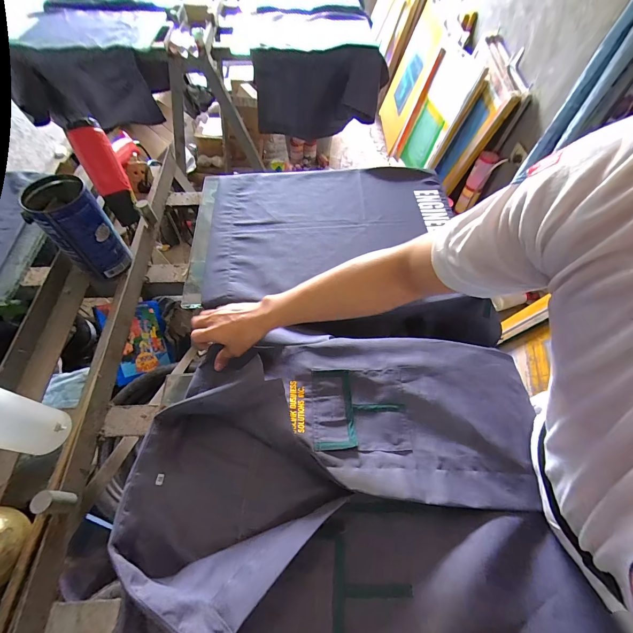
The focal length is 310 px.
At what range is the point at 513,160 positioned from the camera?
1.59 meters

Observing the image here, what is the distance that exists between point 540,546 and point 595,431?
0.27 meters

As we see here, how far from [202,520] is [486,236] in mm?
489

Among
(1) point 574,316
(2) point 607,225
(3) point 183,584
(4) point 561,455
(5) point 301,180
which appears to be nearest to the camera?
(2) point 607,225

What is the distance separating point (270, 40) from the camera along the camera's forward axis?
201.8 centimetres

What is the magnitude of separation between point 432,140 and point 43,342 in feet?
7.42

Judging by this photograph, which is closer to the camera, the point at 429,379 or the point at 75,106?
the point at 429,379

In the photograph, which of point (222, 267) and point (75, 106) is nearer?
point (222, 267)

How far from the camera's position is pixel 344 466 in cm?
44.9

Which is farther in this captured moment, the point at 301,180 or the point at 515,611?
the point at 301,180

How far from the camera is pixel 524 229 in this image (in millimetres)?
258

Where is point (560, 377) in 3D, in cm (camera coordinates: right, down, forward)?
(23.1, 5.8, 29.5)

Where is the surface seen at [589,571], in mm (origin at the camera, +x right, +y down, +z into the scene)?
(325, 303, 371)

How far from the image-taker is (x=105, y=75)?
1383mm

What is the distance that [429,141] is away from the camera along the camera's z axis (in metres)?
2.13

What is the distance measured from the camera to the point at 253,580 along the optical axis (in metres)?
0.35

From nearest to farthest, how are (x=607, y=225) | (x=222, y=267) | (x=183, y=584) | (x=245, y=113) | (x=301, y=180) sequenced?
(x=607, y=225), (x=183, y=584), (x=222, y=267), (x=301, y=180), (x=245, y=113)

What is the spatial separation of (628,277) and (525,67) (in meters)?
2.33

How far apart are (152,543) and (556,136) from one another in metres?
1.79

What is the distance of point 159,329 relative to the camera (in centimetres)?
121.6

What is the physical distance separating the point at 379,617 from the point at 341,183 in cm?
82.5

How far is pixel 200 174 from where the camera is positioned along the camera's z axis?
1.86 metres

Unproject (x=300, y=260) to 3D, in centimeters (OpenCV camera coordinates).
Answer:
(-3.5, -11.9, 66.8)
